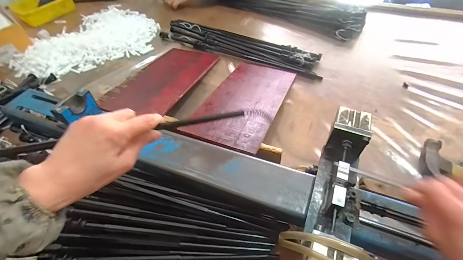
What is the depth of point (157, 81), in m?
0.644
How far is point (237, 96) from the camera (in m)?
0.583
